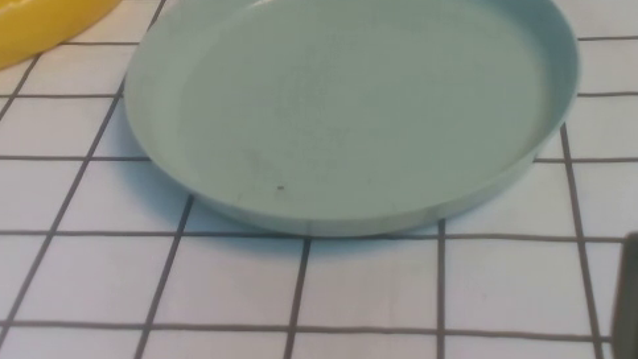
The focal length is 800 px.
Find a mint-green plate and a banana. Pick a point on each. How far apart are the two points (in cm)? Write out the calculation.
Mint-green plate: pixel (340, 89), depth ≈ 36.8 cm
Banana: pixel (19, 15), depth ≈ 38.7 cm
Difference across the image ≈ 15.8 cm
Depth difference = 38.7 − 36.8 = 1.9 cm
Total distance = √(difference across the image² + depth difference²) = √(15.8² + 1.9²) = 15.9 cm
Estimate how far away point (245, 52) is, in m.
0.40
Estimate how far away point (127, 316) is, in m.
0.29
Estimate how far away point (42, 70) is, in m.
0.40
